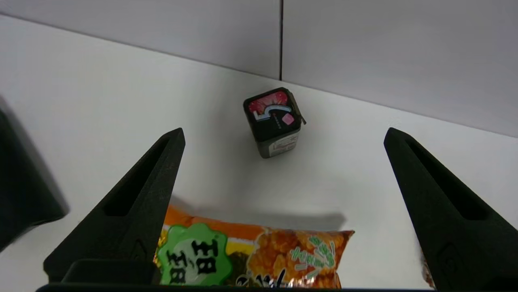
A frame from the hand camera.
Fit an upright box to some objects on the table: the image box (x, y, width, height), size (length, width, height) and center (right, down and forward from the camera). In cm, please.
1. black object: [243, 87, 63, 71], [4.6, 4.5, 8.6], [1.5, -1.5, 27.5] cm

